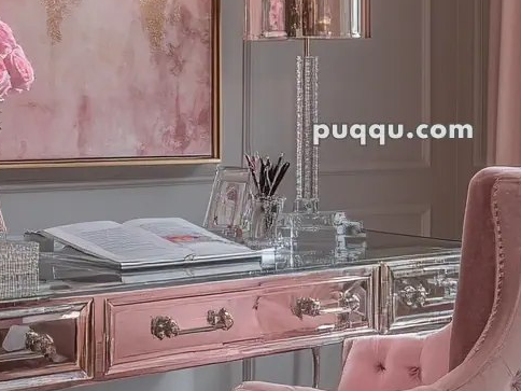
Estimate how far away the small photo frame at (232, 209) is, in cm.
309.0
